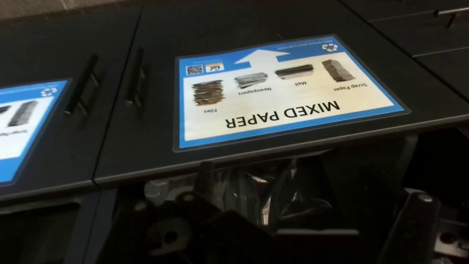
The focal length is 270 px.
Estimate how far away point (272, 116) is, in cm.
34.6
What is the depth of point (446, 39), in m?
0.440
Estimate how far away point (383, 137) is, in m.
0.318
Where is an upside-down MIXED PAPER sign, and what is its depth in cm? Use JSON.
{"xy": [285, 98], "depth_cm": 36.9}
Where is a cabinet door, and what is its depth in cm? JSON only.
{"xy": [257, 40], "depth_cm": 50.1}
